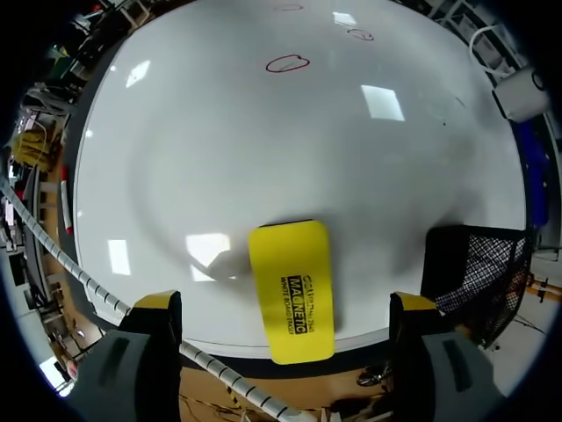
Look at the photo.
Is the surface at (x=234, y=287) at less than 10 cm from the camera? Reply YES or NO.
NO
